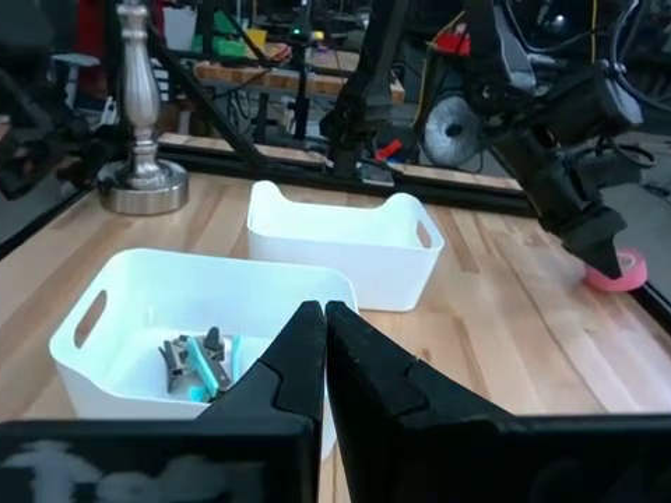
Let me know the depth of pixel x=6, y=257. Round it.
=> Its depth is about 45 cm.
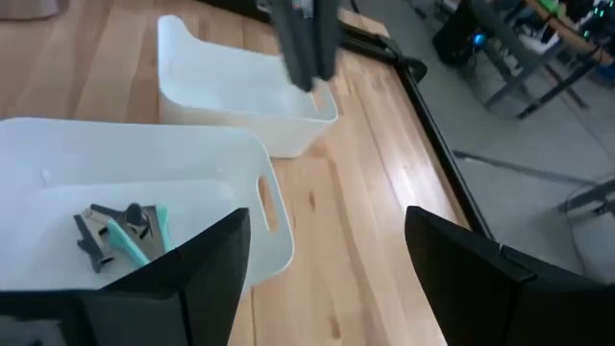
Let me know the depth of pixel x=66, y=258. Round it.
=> Its depth is about 24 cm.
